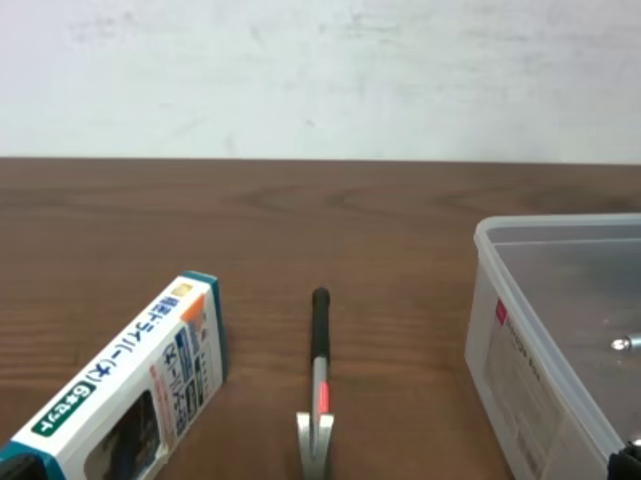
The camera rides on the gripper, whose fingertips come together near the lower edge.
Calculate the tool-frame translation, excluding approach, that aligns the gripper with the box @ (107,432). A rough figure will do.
Move the gripper 10 centimeters left and 8 centimeters down.
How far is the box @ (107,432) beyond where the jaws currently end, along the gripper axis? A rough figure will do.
Estimated 10 centimeters.
